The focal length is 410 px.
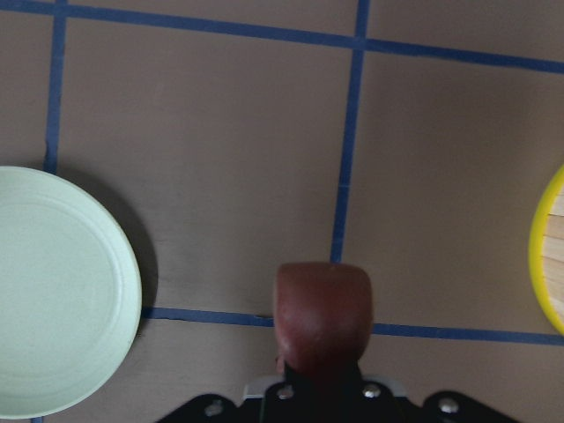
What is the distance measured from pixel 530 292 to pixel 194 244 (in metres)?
0.30

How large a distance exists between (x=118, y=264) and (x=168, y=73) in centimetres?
16.4

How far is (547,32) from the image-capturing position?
1.139 ft

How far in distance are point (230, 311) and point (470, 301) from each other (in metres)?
0.21

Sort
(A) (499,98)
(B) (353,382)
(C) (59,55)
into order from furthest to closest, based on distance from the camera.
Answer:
(A) (499,98)
(C) (59,55)
(B) (353,382)

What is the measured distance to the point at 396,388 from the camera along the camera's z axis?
0.12 m

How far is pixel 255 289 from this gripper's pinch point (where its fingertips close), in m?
0.20

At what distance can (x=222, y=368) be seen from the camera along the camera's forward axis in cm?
35.7

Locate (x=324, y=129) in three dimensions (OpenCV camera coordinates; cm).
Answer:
(3.3, -6.9, 34.5)

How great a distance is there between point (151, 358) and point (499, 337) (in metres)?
0.31

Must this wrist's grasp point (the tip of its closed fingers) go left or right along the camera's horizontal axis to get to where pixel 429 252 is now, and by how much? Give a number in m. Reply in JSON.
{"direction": "right", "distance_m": 0.115}

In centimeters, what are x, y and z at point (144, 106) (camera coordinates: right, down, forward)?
(-11.6, -8.6, 33.6)

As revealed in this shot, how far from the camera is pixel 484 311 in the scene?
0.37 meters

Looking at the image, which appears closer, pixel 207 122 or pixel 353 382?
pixel 353 382

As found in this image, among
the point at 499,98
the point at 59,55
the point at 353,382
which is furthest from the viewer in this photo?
the point at 499,98

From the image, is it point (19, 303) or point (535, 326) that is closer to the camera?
point (19, 303)

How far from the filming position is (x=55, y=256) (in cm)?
33.9

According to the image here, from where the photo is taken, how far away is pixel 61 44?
1.076 ft

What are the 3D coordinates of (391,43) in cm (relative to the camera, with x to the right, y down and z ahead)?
(8.9, -14.0, 34.1)

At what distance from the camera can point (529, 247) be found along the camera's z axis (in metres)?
0.36

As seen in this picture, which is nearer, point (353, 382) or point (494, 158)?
point (353, 382)

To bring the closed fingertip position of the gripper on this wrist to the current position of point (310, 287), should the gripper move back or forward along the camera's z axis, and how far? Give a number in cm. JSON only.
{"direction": "back", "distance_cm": 2.9}

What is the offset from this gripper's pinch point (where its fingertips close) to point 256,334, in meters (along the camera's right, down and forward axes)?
(-0.037, 0.050, 0.196)

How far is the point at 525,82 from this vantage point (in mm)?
350

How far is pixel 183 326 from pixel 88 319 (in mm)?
79

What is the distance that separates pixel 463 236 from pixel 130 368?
1.027 ft

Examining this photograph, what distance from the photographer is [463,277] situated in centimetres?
36.2
